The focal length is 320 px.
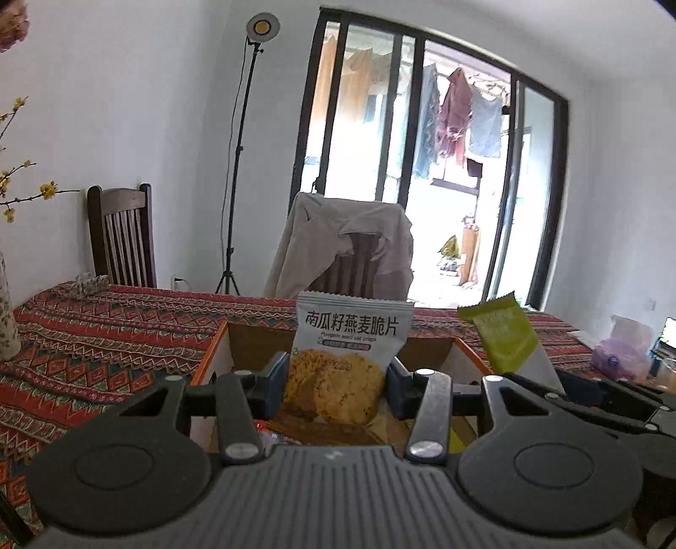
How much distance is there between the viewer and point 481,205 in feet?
12.21

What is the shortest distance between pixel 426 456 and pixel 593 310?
10.356 ft

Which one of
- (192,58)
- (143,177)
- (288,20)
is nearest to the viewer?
(143,177)

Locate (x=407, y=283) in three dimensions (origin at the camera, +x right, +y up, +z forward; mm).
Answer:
(285, -3, 1241)

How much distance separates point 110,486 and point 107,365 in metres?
0.41

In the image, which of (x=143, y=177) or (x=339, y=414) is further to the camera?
(x=143, y=177)

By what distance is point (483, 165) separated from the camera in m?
3.37

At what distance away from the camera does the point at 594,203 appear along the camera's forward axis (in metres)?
2.15

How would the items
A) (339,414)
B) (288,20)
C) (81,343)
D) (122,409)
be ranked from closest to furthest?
(122,409) < (339,414) < (81,343) < (288,20)

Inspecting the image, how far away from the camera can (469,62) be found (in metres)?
2.11

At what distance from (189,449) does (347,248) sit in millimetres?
1177

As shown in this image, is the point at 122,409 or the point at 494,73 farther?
the point at 494,73

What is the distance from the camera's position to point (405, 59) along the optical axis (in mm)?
1829

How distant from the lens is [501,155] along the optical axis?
2.78m

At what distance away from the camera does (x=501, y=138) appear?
271.2cm

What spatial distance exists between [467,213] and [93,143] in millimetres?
3995

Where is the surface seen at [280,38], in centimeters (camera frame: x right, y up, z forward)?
(-35.1, 155.0, 154.3)

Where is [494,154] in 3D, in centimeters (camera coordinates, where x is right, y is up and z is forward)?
(164.4, 132.7, 278.9)

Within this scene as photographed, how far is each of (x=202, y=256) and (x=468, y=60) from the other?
2611 mm

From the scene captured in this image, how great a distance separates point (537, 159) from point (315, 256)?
250.1 cm

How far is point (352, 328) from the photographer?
0.438ft

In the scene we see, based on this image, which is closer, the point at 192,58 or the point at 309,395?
the point at 309,395

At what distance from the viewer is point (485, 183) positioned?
3.59 m
